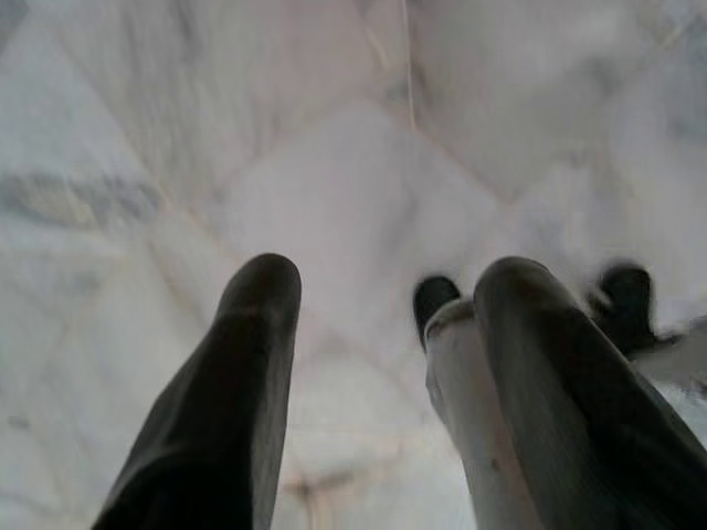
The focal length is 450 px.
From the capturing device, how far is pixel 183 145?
2.082ft

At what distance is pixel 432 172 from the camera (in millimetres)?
609

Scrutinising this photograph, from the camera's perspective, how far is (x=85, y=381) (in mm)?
677

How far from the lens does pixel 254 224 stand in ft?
2.080

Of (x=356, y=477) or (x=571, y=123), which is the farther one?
(x=356, y=477)

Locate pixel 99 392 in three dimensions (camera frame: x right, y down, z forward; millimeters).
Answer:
(-385, 194, 676)

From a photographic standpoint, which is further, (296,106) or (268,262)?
(296,106)

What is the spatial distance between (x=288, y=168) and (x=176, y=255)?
8.13 inches

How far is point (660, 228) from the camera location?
0.594m

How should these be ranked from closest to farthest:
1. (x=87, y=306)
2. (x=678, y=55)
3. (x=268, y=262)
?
(x=268, y=262) < (x=678, y=55) < (x=87, y=306)

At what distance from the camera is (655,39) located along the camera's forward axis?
580 mm

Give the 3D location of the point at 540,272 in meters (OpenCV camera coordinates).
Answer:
(0.040, 0.002, 0.096)

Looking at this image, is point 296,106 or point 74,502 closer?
point 296,106

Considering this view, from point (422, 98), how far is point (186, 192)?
356 mm

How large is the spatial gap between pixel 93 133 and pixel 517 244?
24.52 inches

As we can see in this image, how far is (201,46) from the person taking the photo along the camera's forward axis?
2.046 feet

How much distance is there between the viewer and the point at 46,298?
66.8 centimetres

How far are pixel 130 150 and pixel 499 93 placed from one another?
52.3 cm

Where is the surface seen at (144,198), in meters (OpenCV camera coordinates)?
(-0.302, -0.096, 0.644)

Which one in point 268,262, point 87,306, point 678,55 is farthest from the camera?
point 87,306

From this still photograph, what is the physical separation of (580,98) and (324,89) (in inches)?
13.57

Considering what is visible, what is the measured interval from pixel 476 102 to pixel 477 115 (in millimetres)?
18

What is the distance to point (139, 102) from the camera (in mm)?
636
